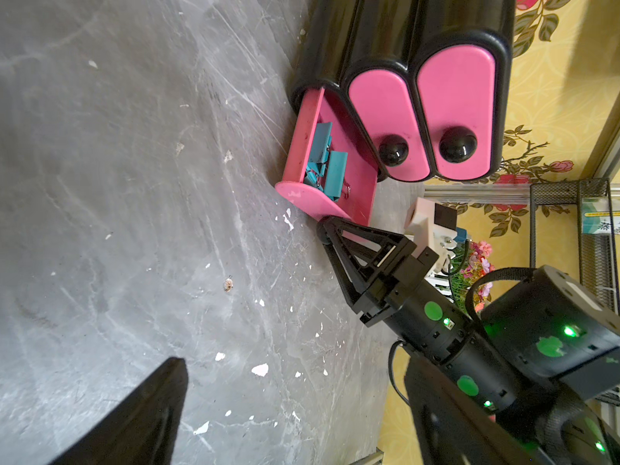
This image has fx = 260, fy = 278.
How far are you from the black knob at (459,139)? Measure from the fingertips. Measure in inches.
The distance separating the black knob at (459,139) from the fingertips is 8.7 in.
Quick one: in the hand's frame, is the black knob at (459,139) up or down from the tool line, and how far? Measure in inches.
For the arm to point straight at the black knob at (459,139), its up/down shift in gripper coordinates is 2.0 in up.
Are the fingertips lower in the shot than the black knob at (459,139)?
Yes.
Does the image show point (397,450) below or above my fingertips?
Point (397,450) appears below the fingertips in the image.
